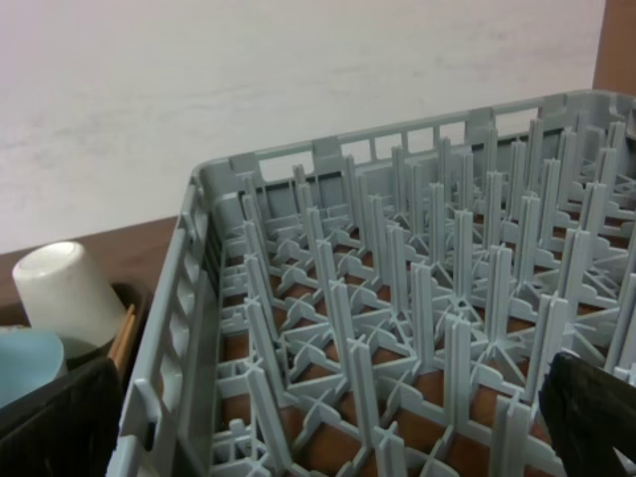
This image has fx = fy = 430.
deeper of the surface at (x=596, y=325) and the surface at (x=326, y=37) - The surface at (x=326, y=37).
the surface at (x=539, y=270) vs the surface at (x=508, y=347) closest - The surface at (x=508, y=347).
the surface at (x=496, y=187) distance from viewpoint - 38.2cm.
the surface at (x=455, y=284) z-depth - 34.9cm.
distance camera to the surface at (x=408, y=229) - 46.2cm.
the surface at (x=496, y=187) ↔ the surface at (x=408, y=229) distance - 10.8cm.
